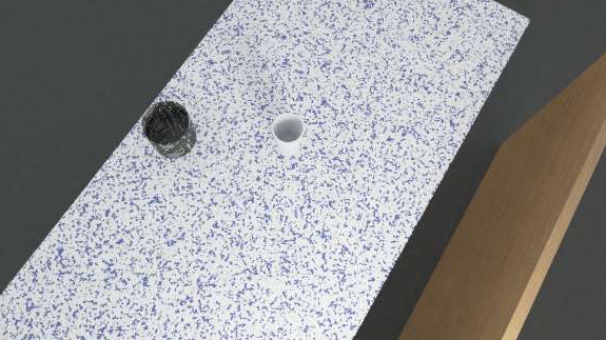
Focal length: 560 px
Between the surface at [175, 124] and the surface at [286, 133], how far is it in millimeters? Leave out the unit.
249
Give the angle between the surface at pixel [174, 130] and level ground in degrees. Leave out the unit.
0
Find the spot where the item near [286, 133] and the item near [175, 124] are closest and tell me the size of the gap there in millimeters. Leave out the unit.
171
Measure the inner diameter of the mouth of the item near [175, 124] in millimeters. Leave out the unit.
94
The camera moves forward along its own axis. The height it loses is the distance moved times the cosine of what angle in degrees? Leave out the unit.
16
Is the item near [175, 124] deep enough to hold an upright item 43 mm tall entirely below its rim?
Yep
